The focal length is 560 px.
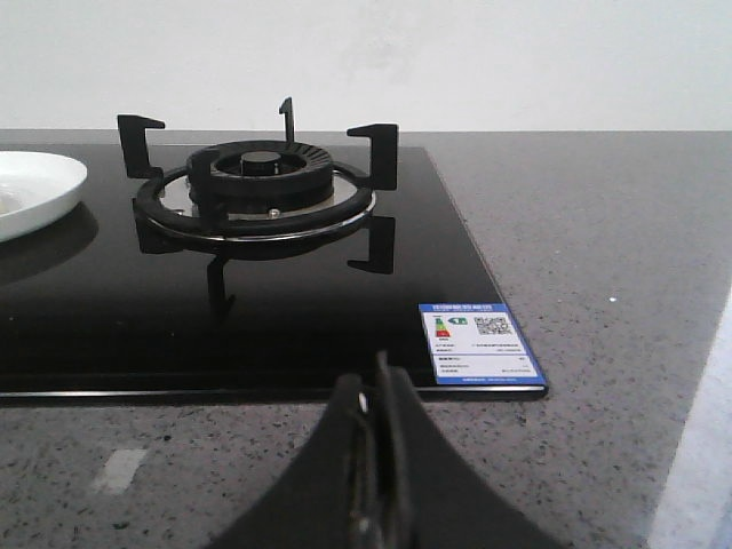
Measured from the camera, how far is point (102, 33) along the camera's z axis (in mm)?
642

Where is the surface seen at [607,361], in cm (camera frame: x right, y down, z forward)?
(11.4, 4.7, 26.4)

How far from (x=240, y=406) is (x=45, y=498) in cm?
7.3

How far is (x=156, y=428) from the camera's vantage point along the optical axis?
8.68 inches

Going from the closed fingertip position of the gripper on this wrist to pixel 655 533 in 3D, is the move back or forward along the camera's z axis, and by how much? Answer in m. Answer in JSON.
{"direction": "forward", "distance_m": 0.066}

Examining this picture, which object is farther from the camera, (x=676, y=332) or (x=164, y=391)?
(x=676, y=332)

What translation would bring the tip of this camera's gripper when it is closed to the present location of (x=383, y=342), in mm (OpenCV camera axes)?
(7, 6, 148)

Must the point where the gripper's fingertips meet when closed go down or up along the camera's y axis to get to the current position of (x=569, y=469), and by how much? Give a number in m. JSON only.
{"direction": "down", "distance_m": 0.043}

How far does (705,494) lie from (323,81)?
58.3cm

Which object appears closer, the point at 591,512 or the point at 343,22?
the point at 591,512

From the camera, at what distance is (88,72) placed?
660mm

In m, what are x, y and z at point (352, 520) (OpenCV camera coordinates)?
(-0.001, 0.031, 0.068)

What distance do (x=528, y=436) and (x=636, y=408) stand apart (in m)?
0.05

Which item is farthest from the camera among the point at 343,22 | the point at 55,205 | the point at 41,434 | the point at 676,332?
the point at 343,22

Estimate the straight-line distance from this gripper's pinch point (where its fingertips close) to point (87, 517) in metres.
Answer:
0.12

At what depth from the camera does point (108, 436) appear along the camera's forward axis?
0.22 m

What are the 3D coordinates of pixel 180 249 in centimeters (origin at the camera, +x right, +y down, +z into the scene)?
(-11.4, -0.7, 35.3)

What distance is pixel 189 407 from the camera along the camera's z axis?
0.23 m

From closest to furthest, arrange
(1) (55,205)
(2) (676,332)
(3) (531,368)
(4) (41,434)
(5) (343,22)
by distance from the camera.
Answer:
(4) (41,434) → (3) (531,368) → (2) (676,332) → (1) (55,205) → (5) (343,22)

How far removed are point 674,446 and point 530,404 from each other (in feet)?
0.18

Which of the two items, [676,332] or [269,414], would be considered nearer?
[269,414]

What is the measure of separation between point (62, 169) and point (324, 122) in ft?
1.06

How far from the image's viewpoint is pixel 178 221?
373 millimetres

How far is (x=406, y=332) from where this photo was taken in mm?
272

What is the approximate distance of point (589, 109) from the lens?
2.269 ft

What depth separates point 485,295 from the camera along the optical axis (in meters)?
0.30

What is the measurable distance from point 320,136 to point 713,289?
1.471 ft
